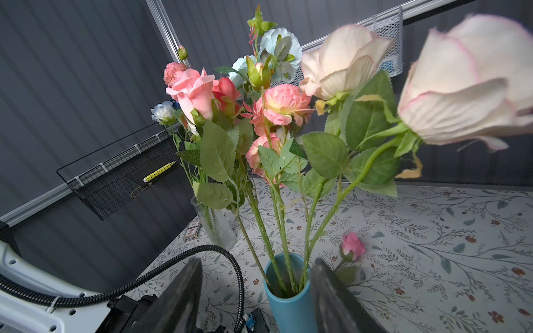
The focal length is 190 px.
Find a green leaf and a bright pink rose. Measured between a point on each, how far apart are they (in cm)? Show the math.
Green leaf: at (217, 150), depth: about 21.8 cm
Bright pink rose: at (191, 88), depth: about 20.2 cm
Difference in the image plane: about 6.7 cm
Depth difference = 21.8 - 20.2 = 1.6 cm
Total distance = sqrt(difference in the image plane^2 + depth difference^2) = sqrt(6.7^2 + 1.6^2) = 6.9 cm
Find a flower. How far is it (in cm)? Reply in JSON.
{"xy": [467, 97], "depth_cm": 9.6}
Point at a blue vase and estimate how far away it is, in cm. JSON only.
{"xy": [293, 311], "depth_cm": 24.4}
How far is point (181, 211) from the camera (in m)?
0.891
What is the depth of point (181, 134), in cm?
58.1
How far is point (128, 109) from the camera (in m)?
0.721
